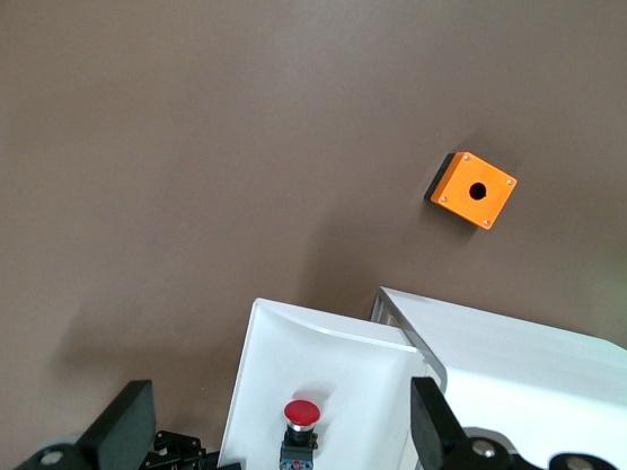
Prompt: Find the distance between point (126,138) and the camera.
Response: 57.4 centimeters

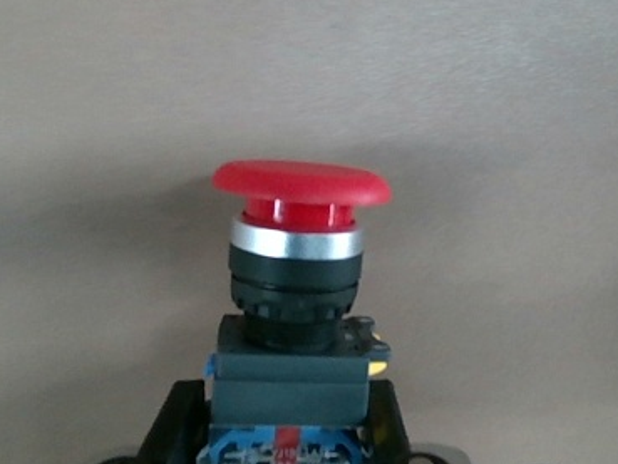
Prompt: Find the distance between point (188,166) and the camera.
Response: 17.9 centimeters

